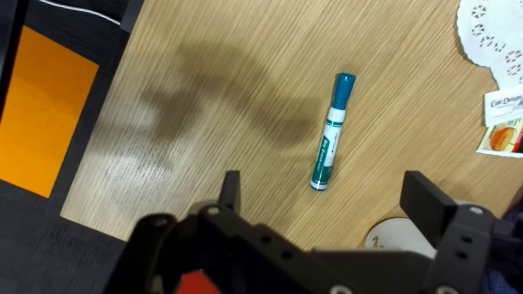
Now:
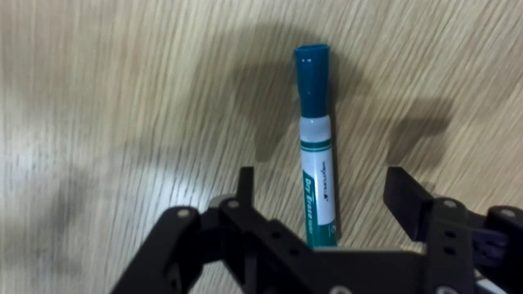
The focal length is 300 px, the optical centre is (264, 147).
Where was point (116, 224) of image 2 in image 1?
[206, 143]
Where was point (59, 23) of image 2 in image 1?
[223, 27]
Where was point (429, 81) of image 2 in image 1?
[395, 105]
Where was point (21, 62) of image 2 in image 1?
[193, 40]
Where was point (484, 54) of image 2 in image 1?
[423, 98]
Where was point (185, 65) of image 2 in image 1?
[280, 65]
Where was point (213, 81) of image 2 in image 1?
[291, 77]
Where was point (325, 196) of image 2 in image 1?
[332, 151]
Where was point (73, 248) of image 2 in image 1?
[174, 152]
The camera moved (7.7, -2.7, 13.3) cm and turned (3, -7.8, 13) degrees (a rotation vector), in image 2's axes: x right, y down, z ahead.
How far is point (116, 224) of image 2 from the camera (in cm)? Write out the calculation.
Same point in image 1: (206, 143)
Lens distortion: small
With the camera's turn undone = (206, 143) rotated by (-3, 7.8, -13) degrees = (249, 167)
Disparity in x = 249 − 116 = 133 px
Pixels from centre = 249 − 264 = -15 px
Depth = (focal length × move right − pixels from centre × move ahead) ÷ disparity = (300 × 7.7 − (-15) × 13.3) ÷ 133 = (2310 − (-199.5)) ÷ 133 = 2509.5 ÷ 133 = 18.9 cm
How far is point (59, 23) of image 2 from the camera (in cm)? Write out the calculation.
Same point in image 1: (223, 27)
Lens distortion: small
With the camera's turn undone = (223, 27) rotated by (-3, 7.8, -13) degrees = (241, 54)
Disparity in x = 241 − 59 = 182 px
Pixels from centre = 241 − 264 = -23 px
Depth = (focal length × move right − pixels from centre × move ahead) ÷ disparity = (300 × 7.7 − (-23) × 13.3) ÷ 182 = (2310 − (-305.9)) ÷ 182 = 2615.9 ÷ 182 = 14.4 cm
